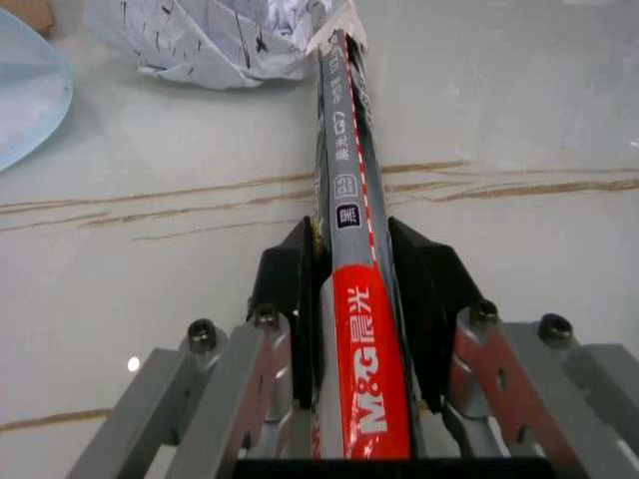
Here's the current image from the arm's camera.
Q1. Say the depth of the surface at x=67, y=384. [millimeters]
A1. 97 millimeters

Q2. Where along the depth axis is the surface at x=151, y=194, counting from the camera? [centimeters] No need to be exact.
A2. 14 centimeters

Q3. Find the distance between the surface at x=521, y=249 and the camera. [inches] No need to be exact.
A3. 5 inches

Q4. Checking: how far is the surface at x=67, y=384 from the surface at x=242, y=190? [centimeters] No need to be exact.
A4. 8 centimeters

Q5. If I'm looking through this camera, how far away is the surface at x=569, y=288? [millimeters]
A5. 118 millimeters

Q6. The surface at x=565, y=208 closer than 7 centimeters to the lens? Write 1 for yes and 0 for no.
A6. 0

